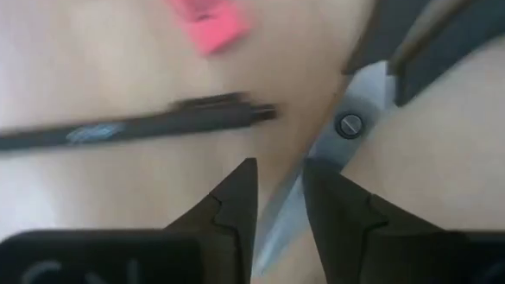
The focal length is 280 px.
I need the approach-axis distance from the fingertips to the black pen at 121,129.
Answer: around 1.0 centimetres
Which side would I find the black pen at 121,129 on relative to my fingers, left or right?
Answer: left
